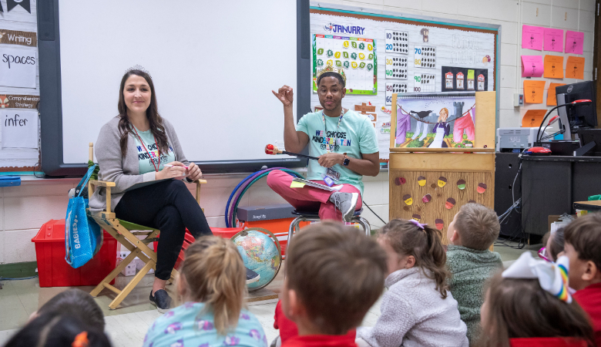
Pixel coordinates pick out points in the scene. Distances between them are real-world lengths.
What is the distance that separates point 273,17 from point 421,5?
1.58 meters

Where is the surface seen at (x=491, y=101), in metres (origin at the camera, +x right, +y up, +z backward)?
(1.19, 0.45, -2.92)

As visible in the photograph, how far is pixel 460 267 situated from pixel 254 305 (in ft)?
4.12

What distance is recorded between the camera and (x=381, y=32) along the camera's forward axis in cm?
405

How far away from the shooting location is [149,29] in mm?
3115

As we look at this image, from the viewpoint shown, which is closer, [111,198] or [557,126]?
[111,198]

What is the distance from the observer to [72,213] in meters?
2.44

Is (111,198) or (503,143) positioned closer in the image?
(111,198)

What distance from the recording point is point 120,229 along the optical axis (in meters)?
2.40

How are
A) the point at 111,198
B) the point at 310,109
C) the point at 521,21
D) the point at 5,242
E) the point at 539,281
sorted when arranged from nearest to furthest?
the point at 539,281, the point at 111,198, the point at 5,242, the point at 310,109, the point at 521,21

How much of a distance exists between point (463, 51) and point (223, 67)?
2.44 metres

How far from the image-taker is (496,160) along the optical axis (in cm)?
412

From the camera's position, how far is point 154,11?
3.13 metres

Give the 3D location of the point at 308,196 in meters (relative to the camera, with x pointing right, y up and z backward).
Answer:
(0.04, -0.12, -2.44)

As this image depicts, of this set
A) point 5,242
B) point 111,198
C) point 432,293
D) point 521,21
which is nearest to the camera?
point 432,293

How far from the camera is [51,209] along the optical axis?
9.82 ft

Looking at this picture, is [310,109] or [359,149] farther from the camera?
[310,109]

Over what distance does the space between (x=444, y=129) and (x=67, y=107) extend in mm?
2387

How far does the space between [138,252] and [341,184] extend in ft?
3.91

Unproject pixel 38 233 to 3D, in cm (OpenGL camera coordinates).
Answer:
(-152, -35, -272)

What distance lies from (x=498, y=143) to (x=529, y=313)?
12.4 feet

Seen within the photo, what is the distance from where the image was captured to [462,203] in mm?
2955

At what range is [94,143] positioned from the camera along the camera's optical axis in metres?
2.97
